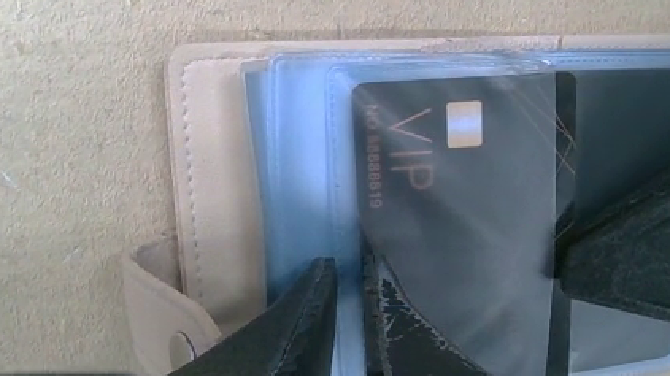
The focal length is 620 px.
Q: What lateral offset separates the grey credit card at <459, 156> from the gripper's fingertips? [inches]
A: Close to 1.1 inches to the right.
